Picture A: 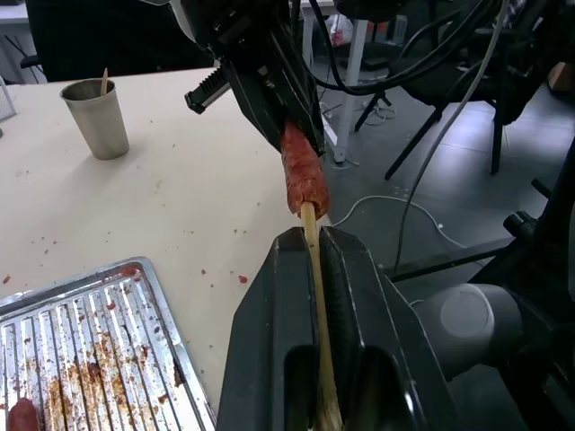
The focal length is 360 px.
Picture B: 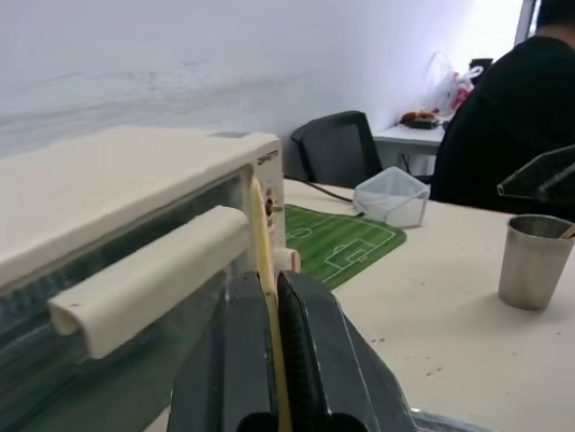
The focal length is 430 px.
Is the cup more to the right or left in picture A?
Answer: Left.
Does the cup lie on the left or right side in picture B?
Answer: Right.
